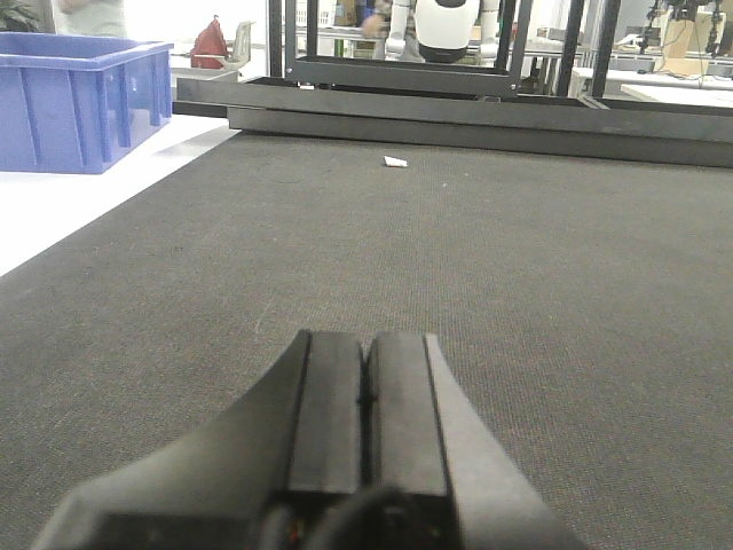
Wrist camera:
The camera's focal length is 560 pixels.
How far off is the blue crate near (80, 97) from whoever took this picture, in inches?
~30.6 in
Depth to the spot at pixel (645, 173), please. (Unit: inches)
~34.3 in
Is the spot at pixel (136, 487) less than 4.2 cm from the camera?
no
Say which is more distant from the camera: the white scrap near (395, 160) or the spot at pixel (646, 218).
the white scrap near (395, 160)
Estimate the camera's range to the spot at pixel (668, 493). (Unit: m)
~0.277 m
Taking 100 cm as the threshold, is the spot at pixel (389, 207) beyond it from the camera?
no
